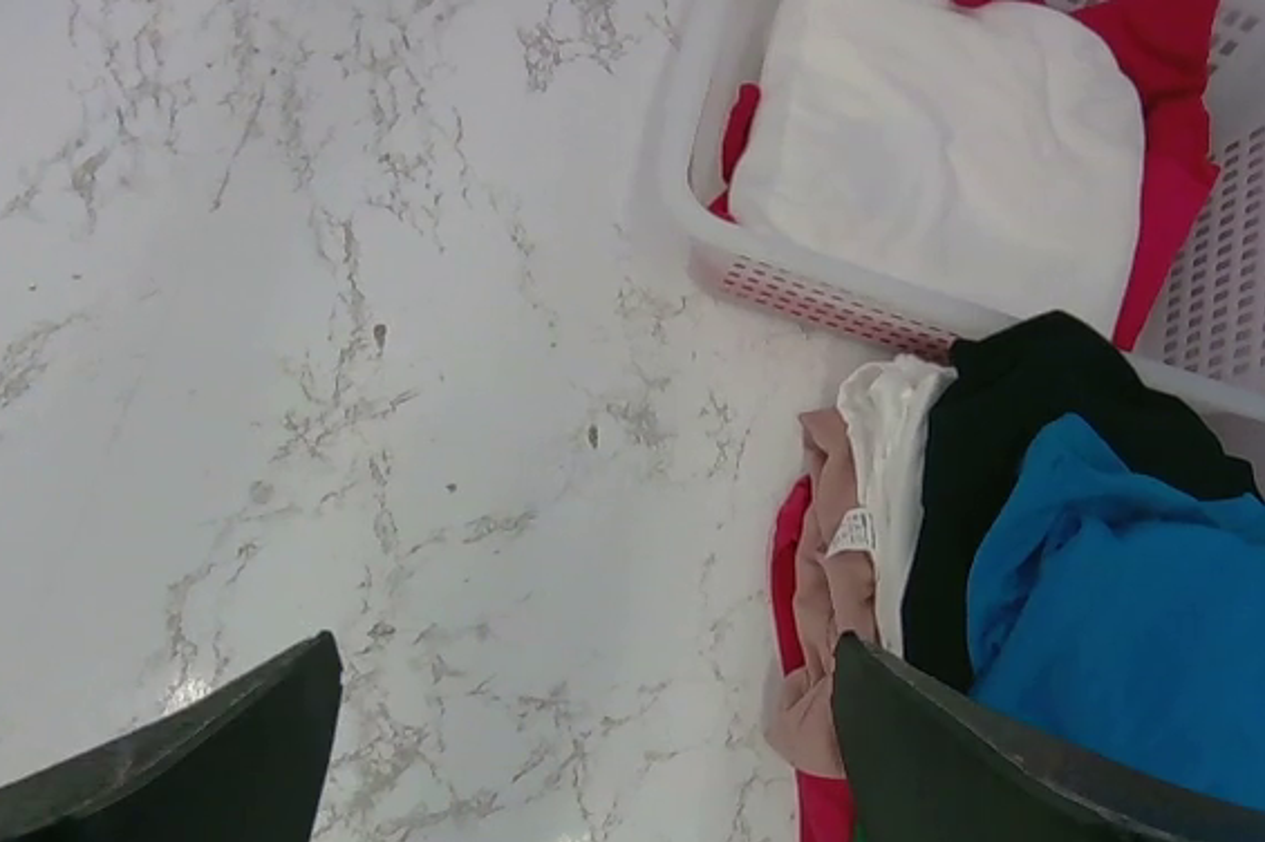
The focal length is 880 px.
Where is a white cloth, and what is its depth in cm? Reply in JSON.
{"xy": [952, 151], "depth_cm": 47.3}
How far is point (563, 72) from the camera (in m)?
0.53
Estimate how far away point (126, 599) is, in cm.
42.7
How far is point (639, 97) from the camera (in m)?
0.53
